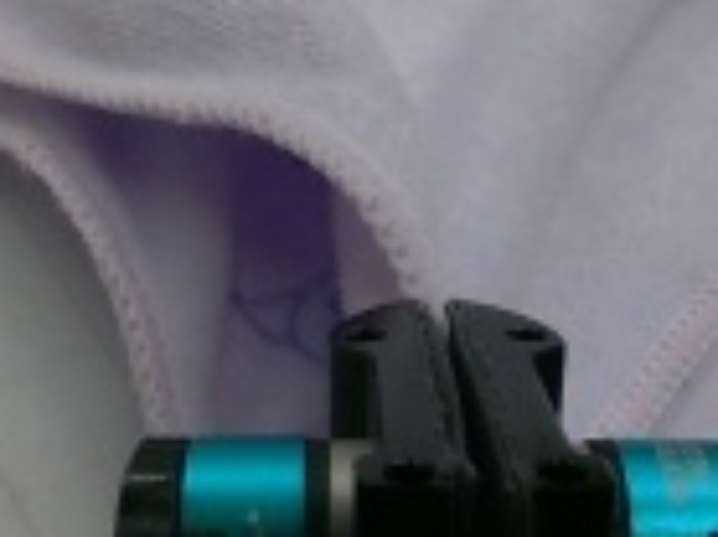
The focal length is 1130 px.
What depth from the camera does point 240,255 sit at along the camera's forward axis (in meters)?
0.155

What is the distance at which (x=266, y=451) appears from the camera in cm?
8.5

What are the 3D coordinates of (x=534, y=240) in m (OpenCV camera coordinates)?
(0.027, -0.004, 0.174)

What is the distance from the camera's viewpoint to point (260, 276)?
154mm

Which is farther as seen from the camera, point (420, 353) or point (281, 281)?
point (281, 281)

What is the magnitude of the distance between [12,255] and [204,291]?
32 mm

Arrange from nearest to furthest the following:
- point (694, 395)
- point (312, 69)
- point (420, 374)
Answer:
point (420, 374)
point (312, 69)
point (694, 395)

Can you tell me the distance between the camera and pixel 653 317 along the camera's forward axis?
0.561 ft

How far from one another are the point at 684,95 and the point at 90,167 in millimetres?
114

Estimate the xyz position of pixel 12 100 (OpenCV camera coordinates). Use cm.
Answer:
(-4.7, -2.3, 15.3)

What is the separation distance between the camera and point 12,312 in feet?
0.491

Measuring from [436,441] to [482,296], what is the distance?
0.080 metres

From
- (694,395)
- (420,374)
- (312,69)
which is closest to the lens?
(420,374)

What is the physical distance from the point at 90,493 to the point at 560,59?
112 millimetres

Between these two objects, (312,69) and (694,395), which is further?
(694,395)

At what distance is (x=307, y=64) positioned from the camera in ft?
0.466

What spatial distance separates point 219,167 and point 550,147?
0.060 m

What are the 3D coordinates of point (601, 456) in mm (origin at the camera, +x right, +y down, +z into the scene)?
(18, 14, 81)

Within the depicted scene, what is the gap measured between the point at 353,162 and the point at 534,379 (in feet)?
0.134

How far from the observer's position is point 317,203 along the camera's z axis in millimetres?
154

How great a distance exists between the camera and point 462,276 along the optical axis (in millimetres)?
164

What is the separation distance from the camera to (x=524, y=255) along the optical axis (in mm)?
171
